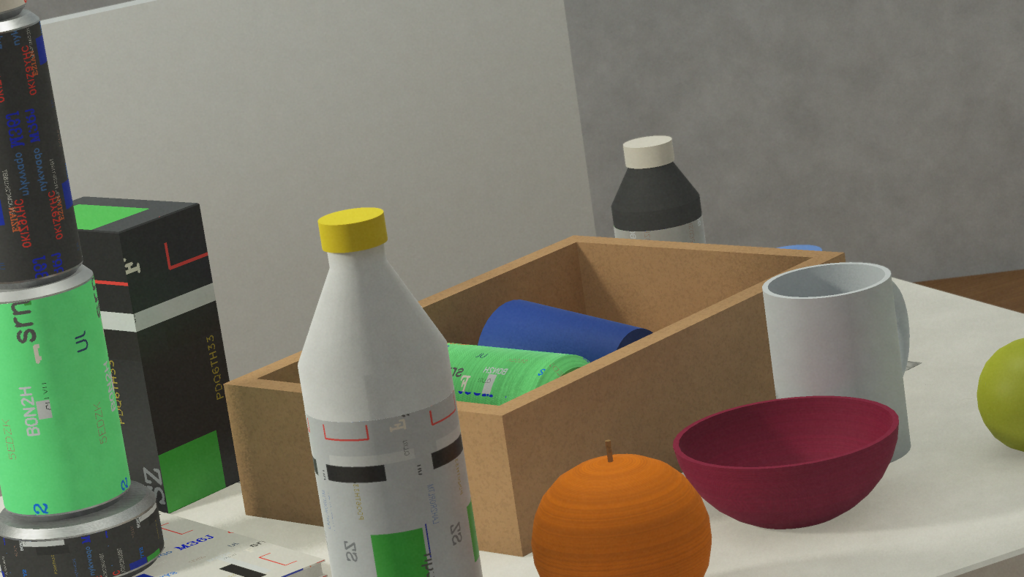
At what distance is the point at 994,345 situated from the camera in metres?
1.851

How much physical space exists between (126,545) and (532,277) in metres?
0.361

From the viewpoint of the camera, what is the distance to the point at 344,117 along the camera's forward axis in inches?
90.55

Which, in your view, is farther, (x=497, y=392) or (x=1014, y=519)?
(x=497, y=392)

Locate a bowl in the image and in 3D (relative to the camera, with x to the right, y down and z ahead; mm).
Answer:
[787, 444], at (143, 81, 1658)

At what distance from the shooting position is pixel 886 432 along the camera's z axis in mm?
1583

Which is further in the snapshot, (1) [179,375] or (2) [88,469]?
(1) [179,375]

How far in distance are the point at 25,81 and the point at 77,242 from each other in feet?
0.294

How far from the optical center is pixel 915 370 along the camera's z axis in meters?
1.826

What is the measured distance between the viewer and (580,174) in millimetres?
2397

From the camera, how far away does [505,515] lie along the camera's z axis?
1610 mm

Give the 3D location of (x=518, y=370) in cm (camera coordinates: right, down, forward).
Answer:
(0.4, 4.4, 170.6)

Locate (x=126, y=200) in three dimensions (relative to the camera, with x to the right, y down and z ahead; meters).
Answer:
(-0.217, -0.050, 1.799)

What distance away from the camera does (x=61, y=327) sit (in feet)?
5.275

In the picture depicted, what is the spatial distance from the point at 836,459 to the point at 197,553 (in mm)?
343

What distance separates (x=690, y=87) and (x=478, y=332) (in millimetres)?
2421

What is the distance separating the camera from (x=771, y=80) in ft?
13.901

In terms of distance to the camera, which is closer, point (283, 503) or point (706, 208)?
point (283, 503)
